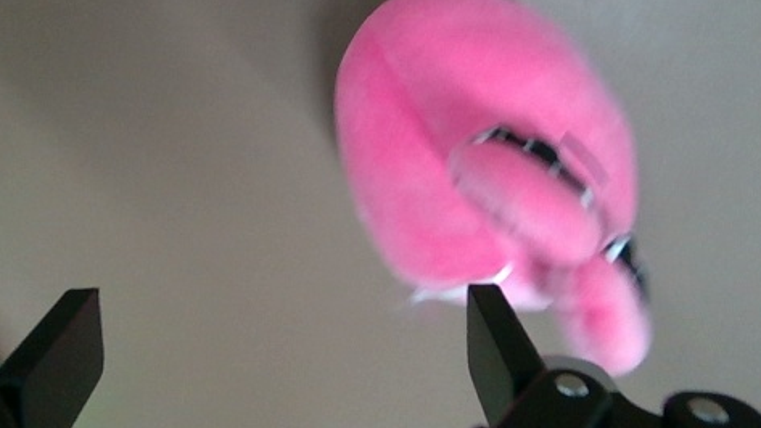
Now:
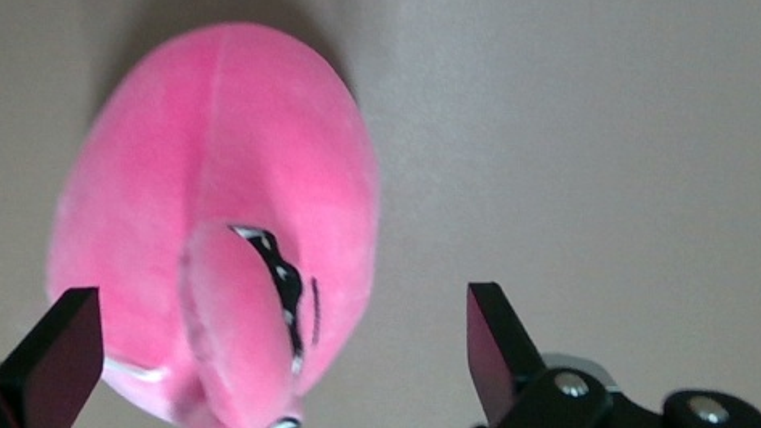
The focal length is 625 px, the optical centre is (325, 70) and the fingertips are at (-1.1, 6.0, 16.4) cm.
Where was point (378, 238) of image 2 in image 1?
[599, 75]
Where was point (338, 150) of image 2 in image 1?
[511, 36]
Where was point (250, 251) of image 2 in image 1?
[494, 144]
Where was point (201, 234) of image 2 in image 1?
[455, 157]
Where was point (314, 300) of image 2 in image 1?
[575, 148]
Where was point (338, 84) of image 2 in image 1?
out of view
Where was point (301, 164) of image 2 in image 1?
[492, 67]
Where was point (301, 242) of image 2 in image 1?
[536, 117]
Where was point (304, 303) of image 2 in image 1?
[565, 154]
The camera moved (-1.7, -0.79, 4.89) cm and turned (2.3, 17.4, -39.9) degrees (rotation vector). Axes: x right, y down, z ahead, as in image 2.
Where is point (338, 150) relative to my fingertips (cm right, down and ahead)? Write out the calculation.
Match in image 1: (511, 36)
Lens distortion: small
Corrected for the turn = (511, 36) rotated by (-2.3, -17.4, 39.9) degrees = (302, 120)
Shift in x = 302 - 338 = -36 px
Pixels from centre = 302 - 325 = -23 px
Depth = (focal length · move right - pixels from centre · move ahead) / shift = (625 · (-1.7) - (-23) · 4.89) / (-36) = (-1062.5 - (-112.47)) / (-36) = -950.03 / (-36) = 26.4 cm
Right of the camera = (x - centre x) · depth / focal length = (338 - 325) · 26.4 / 625 = 0.5 cm
Down from the camera = (y - centre y) · depth / focal length = (150 - 70) · 26.4 / 625 = 3.4 cm
From the fingertips = (right, down, depth) - fingertips = (0.5, 3.4, 26.4) - (-1.1, 6.0, 16.4) = (1.6, -2.6, 10.0) cm
Is that point where the fingertips would close? no
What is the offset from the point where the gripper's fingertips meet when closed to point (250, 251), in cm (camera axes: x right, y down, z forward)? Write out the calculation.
Match in image 1: (494, 144)
Lens distortion: small
Corrected for the turn = (494, 144) rotated by (-2.3, -17.4, 39.9) degrees = (222, 193)
Shift in y = 193 - 251 = -58 px
Pixels from centre = 193 - 70 = 123 px
Depth = (focal length · move down - pixels from centre · move ahead) / shift = (625 · (-0.79) - 123 · 4.89) / (-58) = (-493.75 - 601.47) / (-58) = -1095.22 / (-58) = 18.9 cm
Right of the camera = (x - centre x) · depth / focal length = (250 - 325) · 18.9 / 625 = -2.3 cm
Down from the camera = (y - centre y) · depth / focal length = (251 - 70) · 18.9 / 625 = 5.5 cm
From the fingertips = (right, down, depth) - fingertips = (-2.3, 5.5, 18.9) - (-1.1, 6.0, 16.4) = (-1.2, -0.5, 2.5) cm
Is that point where the fingertips would close? no
